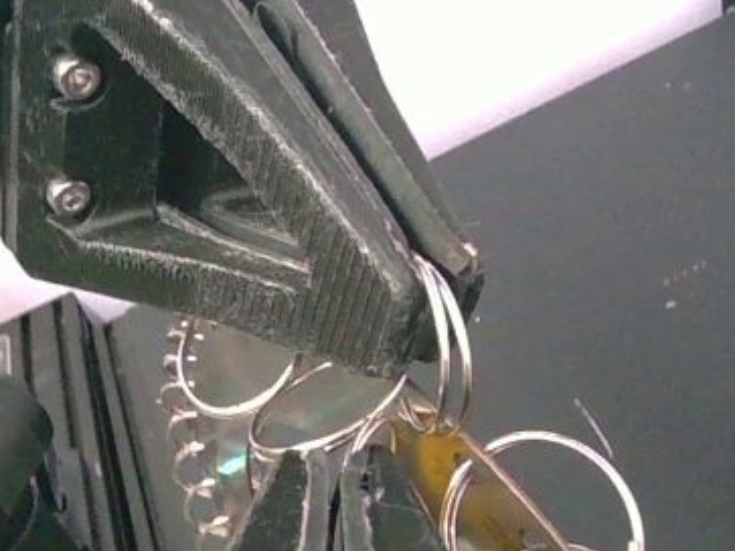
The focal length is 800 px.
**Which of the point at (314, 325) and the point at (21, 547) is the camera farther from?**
the point at (21, 547)

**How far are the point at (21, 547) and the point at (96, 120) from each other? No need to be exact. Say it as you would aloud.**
thirty-two centimetres

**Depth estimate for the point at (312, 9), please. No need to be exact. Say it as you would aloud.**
eleven centimetres

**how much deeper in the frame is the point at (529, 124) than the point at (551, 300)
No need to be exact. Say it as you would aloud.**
eighteen centimetres

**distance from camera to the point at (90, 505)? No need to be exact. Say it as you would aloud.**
forty-six centimetres

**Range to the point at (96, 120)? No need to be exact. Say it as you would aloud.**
twelve centimetres

